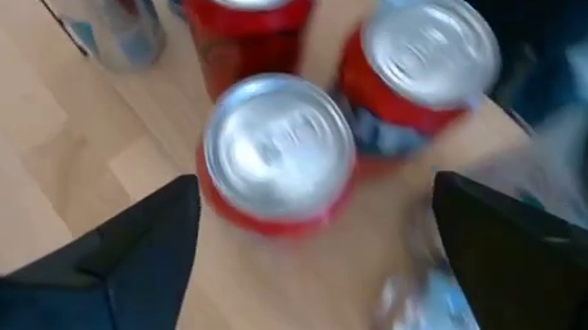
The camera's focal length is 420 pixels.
> Is the red cans at pixel column 277, row 149 less than 8.1 cm from where the fingers end?
yes
